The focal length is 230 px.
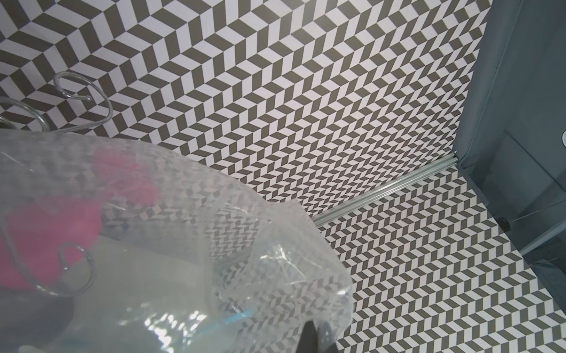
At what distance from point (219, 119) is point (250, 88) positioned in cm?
8.6

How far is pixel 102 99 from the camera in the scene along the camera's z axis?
15.60 inches

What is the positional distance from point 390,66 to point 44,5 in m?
0.50

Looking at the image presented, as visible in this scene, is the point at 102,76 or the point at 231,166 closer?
the point at 102,76

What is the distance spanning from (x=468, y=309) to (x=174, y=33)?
0.88 meters

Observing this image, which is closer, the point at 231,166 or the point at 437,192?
the point at 231,166

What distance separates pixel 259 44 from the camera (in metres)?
0.37

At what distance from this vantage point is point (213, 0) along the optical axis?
12.81 inches

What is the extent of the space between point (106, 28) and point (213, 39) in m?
0.13

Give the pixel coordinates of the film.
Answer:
(168, 226)

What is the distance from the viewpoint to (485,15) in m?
0.41

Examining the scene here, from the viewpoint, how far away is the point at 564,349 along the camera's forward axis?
0.48 meters

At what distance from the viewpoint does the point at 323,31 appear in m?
0.37

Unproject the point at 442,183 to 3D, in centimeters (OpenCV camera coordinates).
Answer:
(53.7, 2.5, 74.4)

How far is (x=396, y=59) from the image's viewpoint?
43.3cm

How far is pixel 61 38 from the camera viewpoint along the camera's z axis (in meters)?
0.33

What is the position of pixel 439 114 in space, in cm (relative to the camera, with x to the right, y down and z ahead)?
(40.2, -14.7, 57.6)

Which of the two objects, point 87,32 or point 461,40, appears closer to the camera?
point 87,32
